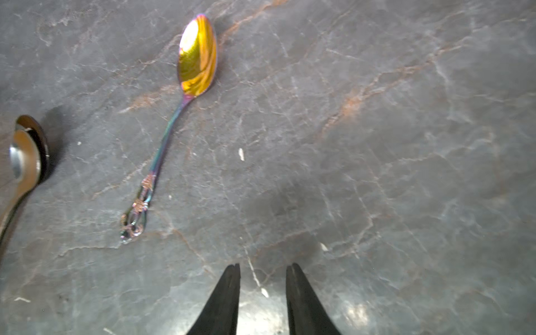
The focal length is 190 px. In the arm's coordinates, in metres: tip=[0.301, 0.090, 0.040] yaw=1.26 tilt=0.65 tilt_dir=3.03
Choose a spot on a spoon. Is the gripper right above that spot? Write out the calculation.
Spoon: at (198, 47)
Going straight down, the gripper lands at: (271, 255)
Error right in the picture ≈ -0.053 m
Error up in the picture ≈ 0.138 m
Picture right, in the arm's axes = (cos(yaw), sin(yaw)) = (cos(1.26), sin(1.26)) = (0.306, 0.952)
Picture up, in the arm's axes = (-sin(yaw), cos(yaw)) = (-0.952, 0.306)
Move = error right × picture right + error up × picture up = -0.053 × (0.306, 0.952) + 0.138 × (-0.952, 0.306) = (-0.148, -0.008) m
Target = tip + move = (0.301, 0.090) + (-0.148, -0.008) = (0.153, 0.082) m
Distance to move = √((-0.148)² + (-0.008)²) = 0.148 m
Lined up (within 0.02 m)? 0.148 ≥ 0.02, so no
